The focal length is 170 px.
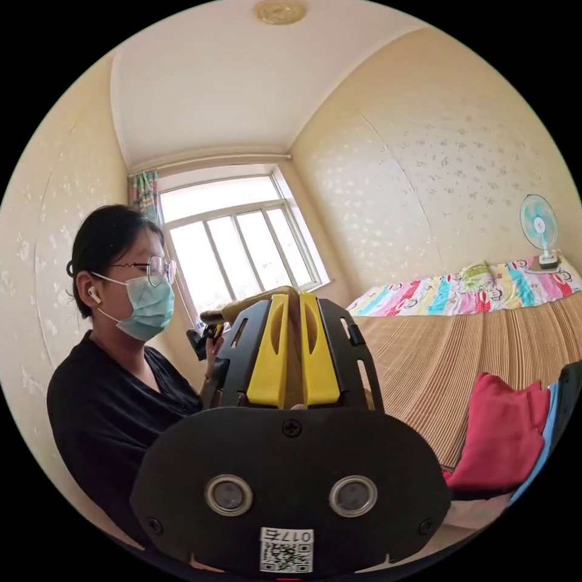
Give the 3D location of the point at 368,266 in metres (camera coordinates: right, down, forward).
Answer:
(0.963, -0.308, 1.997)

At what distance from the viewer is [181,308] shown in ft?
5.323

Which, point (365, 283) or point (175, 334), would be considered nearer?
point (175, 334)

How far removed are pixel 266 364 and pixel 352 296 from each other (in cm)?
246.8

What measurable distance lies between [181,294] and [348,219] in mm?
2152

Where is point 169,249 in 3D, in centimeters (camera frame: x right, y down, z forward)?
(-138.4, -48.1, 163.2)

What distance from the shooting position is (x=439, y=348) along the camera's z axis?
559mm

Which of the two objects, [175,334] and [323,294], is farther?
[323,294]

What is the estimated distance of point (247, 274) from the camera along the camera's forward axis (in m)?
2.086

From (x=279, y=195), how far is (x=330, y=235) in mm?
1003

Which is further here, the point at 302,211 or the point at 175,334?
the point at 302,211

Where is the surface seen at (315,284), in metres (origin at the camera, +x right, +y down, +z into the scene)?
(0.342, -0.085, 2.328)

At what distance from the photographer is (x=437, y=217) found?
111.8 centimetres

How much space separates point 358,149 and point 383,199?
2.143 ft

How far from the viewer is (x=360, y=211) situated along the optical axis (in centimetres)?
179.6

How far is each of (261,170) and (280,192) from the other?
47.1 cm

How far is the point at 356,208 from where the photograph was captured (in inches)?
71.65

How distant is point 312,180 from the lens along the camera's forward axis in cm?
217.7

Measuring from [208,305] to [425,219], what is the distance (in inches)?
94.76

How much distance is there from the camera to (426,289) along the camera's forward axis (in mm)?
1175

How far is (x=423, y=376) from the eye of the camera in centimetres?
48.4
